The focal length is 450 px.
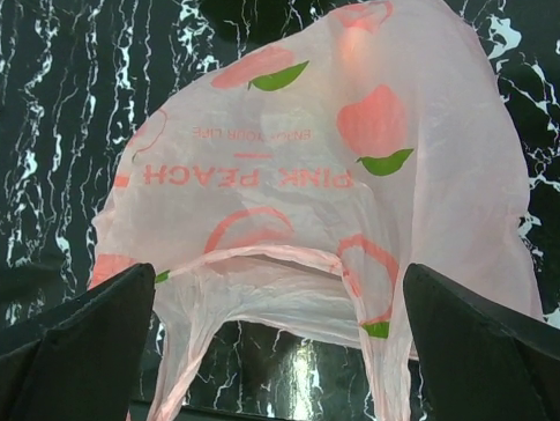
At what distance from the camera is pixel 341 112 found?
355 millimetres

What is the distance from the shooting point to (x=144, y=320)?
0.457 ft

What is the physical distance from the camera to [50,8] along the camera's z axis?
68.1 centimetres

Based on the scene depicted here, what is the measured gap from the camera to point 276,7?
0.511 metres

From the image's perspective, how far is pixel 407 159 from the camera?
1.069ft

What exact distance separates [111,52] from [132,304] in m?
0.567

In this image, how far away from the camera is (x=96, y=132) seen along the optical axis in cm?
59.1

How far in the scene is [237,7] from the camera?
53.4cm

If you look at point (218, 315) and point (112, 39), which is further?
point (112, 39)

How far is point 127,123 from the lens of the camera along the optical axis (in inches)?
22.52

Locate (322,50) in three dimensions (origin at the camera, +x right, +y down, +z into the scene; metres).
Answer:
(0.035, -0.131, 0.372)

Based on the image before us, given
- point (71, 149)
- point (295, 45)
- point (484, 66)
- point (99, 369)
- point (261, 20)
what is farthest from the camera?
point (71, 149)

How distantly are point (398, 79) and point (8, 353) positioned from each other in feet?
1.029

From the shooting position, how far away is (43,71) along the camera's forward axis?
66.0 centimetres

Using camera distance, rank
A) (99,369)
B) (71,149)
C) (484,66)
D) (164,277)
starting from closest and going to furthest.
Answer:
(99,369) < (484,66) < (164,277) < (71,149)

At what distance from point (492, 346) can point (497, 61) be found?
0.385 m

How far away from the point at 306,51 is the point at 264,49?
0.039 m

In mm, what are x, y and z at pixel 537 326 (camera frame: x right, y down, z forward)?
(53, 24, 91)

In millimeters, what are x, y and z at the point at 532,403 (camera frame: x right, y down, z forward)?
(42, 32, 73)

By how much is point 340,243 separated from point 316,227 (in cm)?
2.1

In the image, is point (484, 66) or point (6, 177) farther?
point (6, 177)

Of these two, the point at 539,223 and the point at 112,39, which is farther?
the point at 112,39

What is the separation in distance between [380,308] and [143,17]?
500mm
